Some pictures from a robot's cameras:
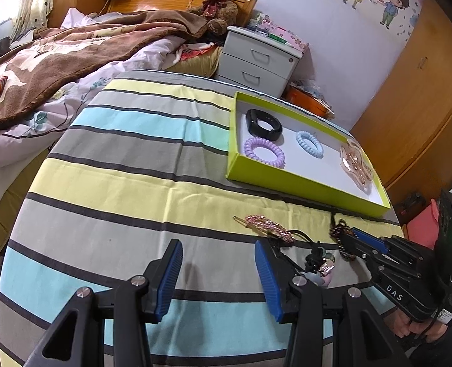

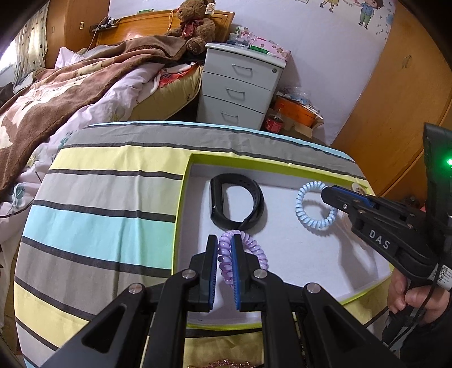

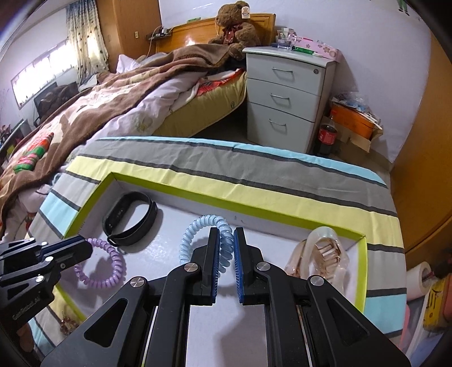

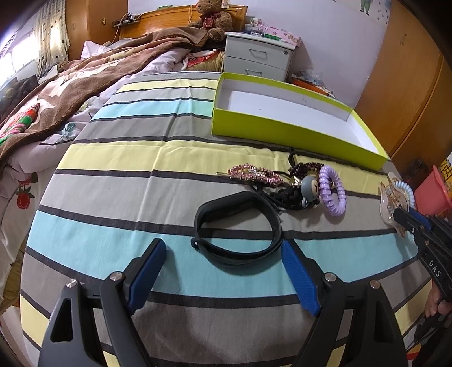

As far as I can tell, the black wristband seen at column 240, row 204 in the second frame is 7 inches from the camera.
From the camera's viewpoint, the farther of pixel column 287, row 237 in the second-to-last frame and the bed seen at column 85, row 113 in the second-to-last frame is the bed seen at column 85, row 113 in the second-to-last frame.
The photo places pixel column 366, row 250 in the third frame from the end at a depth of 7 inches.
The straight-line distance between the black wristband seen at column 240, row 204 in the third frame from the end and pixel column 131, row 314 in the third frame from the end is 6 inches.
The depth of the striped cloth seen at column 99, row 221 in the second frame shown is 5 inches.
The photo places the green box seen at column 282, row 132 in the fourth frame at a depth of 7 inches.
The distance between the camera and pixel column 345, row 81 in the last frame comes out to 35 inches.
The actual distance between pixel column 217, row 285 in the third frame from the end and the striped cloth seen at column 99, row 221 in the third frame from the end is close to 5 inches.
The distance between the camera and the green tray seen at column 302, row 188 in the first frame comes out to 8 inches.
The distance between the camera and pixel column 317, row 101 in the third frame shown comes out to 24 inches.
